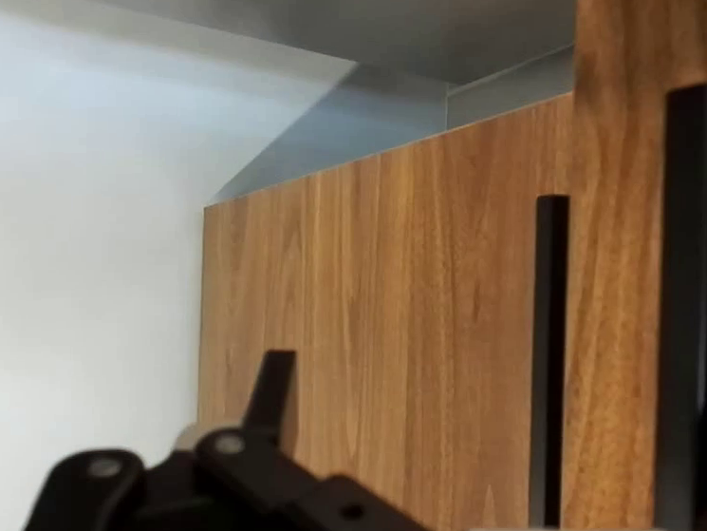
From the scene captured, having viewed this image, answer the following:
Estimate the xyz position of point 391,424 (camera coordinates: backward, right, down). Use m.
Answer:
(-0.420, 0.023, 0.097)

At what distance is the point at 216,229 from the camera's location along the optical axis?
2.385 ft

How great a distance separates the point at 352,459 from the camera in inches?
18.07

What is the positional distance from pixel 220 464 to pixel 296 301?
44.1 centimetres

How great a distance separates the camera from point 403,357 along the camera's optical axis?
41.1 cm

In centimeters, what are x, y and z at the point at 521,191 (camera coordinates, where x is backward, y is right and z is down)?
(-33.2, 8.0, -3.5)

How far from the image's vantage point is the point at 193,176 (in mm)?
783

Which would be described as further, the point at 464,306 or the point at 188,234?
the point at 188,234

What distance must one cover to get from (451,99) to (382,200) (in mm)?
545

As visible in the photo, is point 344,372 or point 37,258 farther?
point 37,258

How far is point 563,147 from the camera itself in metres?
0.311

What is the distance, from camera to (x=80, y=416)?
0.714m

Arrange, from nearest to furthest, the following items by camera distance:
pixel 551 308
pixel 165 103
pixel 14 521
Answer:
1. pixel 551 308
2. pixel 14 521
3. pixel 165 103

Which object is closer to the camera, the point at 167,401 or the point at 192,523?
the point at 192,523

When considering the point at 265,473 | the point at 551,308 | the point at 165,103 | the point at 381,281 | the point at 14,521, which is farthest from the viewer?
the point at 165,103

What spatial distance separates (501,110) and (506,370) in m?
0.595

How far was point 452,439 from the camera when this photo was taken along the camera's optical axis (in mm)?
368

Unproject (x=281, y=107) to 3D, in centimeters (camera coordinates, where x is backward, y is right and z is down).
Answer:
(-84.1, -8.6, -18.8)

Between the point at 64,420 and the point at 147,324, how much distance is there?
0.128 metres

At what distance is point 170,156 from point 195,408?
11.05 inches

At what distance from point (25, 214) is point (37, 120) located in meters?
0.096

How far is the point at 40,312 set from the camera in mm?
701

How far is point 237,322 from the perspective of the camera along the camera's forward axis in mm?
662
